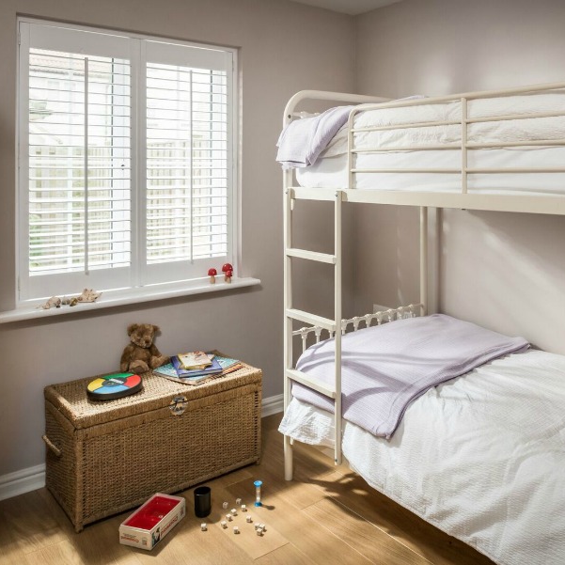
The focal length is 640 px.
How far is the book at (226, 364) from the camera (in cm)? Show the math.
Edges: (214, 360), (243, 366)
Actual span ≈ 14.2 cm
Apparent span = sqrt((243 - 214)^2 + (366 - 360)^2) = 30 px
Depth = focal length * actual span / apparent span = 640 * 14.2 / 30 = 302.9 cm
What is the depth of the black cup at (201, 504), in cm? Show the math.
Edges: (202, 486), (203, 518)
Actual span ≈ 13.2 cm
Apparent span = sqrt((203 - 202)^2 + (518 - 486)^2) = 32 px
Depth = focal length * actual span / apparent span = 640 * 13.2 / 32 = 264.0 cm
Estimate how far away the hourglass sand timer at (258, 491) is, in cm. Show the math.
Edges: (257, 480), (257, 506)
Actual span ≈ 11.3 cm
Apparent span = 506 - 480 = 26 px
Depth = focal length * actual span / apparent span = 640 * 11.3 / 26 = 278.2 cm
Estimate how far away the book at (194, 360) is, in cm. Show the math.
Edges: (178, 359), (212, 356)
Actual span ≈ 16.8 cm
Apparent span = sqrt((212 - 178)^2 + (359 - 356)^2) = 34 px
Depth = focal length * actual span / apparent span = 640 * 16.8 / 34 = 316.2 cm
